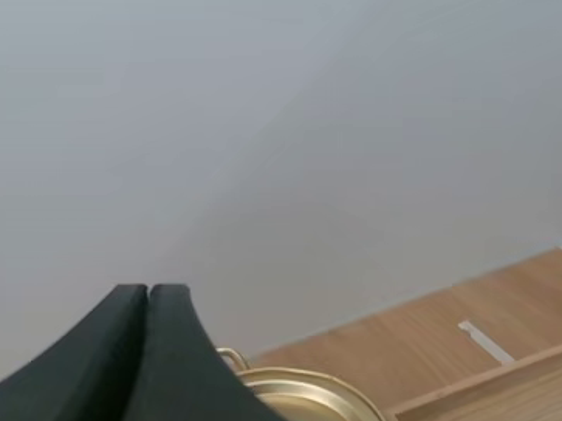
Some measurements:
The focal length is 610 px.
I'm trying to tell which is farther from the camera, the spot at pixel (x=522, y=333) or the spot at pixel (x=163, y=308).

the spot at pixel (x=522, y=333)

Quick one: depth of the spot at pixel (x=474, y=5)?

21.7 inches

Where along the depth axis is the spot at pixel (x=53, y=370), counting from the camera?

3.2 inches

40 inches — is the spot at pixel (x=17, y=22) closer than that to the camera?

yes

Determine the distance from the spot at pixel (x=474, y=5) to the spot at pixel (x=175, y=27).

10.8 inches

